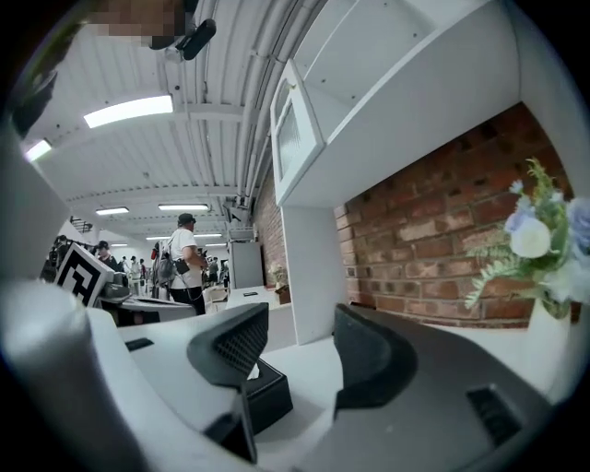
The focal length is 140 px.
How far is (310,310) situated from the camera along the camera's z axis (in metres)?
0.44

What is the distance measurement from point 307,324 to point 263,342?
1.358 ft

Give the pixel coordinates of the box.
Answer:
[268, 394]

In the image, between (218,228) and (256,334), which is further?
(218,228)

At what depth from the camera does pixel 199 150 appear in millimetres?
1722

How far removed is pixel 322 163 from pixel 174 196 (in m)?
3.61

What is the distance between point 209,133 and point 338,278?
2370mm

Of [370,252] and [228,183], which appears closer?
[370,252]

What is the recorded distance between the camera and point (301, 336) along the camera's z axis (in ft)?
1.35

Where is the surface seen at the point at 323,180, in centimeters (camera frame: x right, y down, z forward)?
(6.7, -15.2, 36.0)

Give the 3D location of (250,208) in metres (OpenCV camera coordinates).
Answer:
(-1.303, -0.739, 3.612)

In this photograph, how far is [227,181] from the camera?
2702 millimetres

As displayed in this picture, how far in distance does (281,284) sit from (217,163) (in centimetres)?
235.3

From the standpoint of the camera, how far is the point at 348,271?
609mm

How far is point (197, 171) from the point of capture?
215.6 cm

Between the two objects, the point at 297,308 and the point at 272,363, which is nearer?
the point at 272,363

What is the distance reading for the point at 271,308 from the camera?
0.91 meters

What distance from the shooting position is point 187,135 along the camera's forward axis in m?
1.40
